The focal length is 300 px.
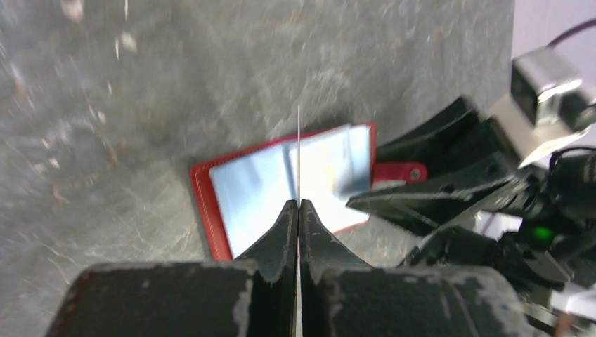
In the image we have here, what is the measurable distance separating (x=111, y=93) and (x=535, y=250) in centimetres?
37.6

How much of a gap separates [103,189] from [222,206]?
0.072 metres

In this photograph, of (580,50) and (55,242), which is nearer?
(55,242)

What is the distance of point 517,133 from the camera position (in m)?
0.230

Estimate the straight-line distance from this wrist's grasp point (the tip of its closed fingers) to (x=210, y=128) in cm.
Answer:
8.9

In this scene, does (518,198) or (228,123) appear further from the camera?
(518,198)

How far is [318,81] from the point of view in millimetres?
250

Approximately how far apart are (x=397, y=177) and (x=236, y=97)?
0.159 m

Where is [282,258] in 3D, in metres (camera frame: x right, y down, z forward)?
(-0.005, 0.023, 0.079)

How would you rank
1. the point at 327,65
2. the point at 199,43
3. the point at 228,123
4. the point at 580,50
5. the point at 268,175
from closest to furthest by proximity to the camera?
the point at 199,43
the point at 228,123
the point at 268,175
the point at 327,65
the point at 580,50

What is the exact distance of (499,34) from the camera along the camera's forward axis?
476 mm

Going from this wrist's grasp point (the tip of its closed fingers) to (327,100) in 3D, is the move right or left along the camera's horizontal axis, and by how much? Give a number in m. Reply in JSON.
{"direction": "right", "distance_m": 0.023}

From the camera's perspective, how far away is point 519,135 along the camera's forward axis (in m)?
0.229

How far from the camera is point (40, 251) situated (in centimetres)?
15.3

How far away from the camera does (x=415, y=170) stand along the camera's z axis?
272 mm

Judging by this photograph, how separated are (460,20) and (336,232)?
316 mm

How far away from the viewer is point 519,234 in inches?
12.26

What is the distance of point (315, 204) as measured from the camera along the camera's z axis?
0.259 meters

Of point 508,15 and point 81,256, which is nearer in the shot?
point 81,256

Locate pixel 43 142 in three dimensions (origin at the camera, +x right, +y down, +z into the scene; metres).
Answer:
(-0.125, -0.013, 0.145)

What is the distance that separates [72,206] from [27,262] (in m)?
0.033

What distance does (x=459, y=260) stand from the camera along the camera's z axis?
0.446 m

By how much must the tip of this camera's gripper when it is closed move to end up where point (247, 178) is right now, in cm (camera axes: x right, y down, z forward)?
(-3.8, -1.2, 7.1)

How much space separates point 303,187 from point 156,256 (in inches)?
4.61

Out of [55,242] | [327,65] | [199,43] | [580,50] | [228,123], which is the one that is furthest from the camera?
[580,50]

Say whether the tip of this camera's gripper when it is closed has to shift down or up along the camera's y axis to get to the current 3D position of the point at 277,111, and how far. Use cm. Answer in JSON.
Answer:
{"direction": "up", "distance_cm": 6.2}

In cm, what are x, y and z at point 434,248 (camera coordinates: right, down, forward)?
(19.8, 12.0, 45.5)
